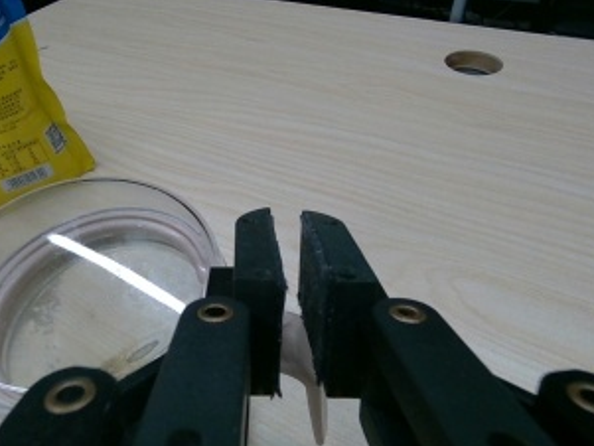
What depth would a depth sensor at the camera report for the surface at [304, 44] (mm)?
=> ~448 mm
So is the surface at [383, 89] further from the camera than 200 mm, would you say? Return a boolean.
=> true
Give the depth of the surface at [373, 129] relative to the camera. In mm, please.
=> ~341 mm
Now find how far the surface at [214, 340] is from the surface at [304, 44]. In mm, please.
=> ~436 mm
